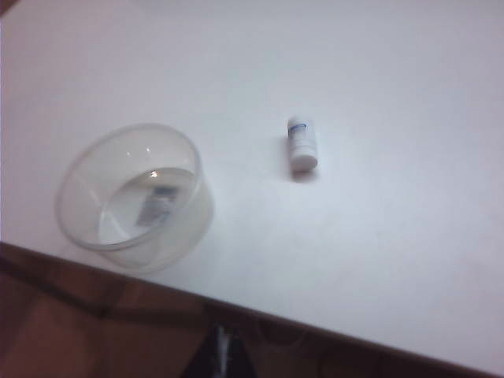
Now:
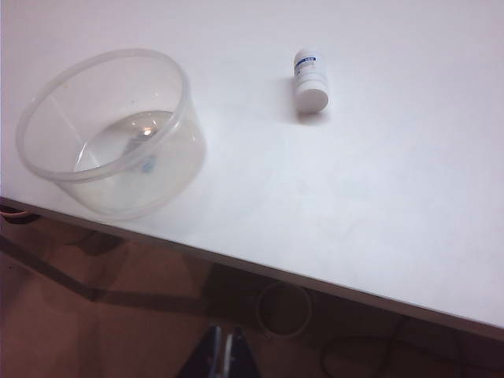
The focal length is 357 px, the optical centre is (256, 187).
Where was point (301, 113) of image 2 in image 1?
[295, 172]
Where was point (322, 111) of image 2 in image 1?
[313, 170]
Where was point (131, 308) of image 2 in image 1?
[136, 325]
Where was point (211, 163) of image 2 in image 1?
[219, 219]
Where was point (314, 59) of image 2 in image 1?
[305, 126]
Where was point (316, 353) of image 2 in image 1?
[314, 362]
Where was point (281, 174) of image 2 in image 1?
[280, 229]
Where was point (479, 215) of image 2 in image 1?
[443, 266]
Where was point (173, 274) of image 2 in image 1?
hidden
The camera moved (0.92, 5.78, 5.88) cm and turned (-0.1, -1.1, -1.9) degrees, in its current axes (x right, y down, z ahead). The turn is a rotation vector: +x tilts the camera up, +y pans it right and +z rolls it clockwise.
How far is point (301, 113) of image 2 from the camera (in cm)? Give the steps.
In image 1: (295, 172)
Lens distortion: small
Corrected for the turn = (295, 172) rotated by (0.1, 1.1, 1.9) degrees = (302, 173)
Parallax in y = 173 - 113 = 60 px
Pixels from centre = 173 - 187 = -14 px
Depth = (focal length * move down - pixels from centre * move ahead) / parallax = (357 * 5.78 - (-14) * 5.88) / 60 = (2063.46 - (-82.32)) / 60 = 2145.78 / 60 = 35.8 cm
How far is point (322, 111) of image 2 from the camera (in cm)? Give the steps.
In image 1: (313, 170)
Lens distortion: small
Corrected for the turn = (313, 170) rotated by (0.1, 1.1, 1.9) degrees = (321, 171)
Parallax in y = 171 - 111 = 60 px
Pixels from centre = 171 - 187 = -16 px
Depth = (focal length * move down - pixels from centre * move ahead) / parallax = (357 * 5.78 - (-16) * 5.88) / 60 = (2063.46 - (-94.08)) / 60 = 2157.54 / 60 = 36.0 cm
